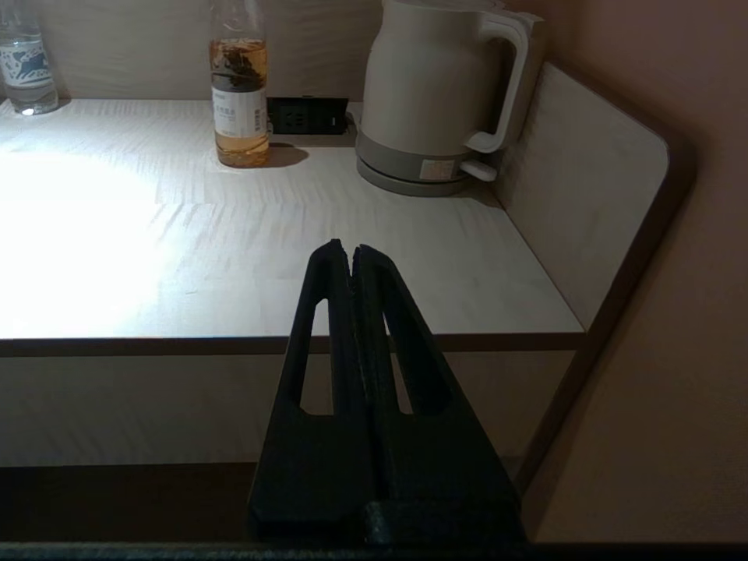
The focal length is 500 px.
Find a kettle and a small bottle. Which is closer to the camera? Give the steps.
Kettle: pixel (432, 79), depth ≈ 48.4 cm
Small bottle: pixel (29, 86), depth ≈ 69.0 cm
Comparison: 48.4 < 69.0
Closer to the camera: kettle
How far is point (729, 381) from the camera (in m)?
0.31
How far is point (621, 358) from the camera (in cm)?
40.8
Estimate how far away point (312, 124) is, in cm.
68.4
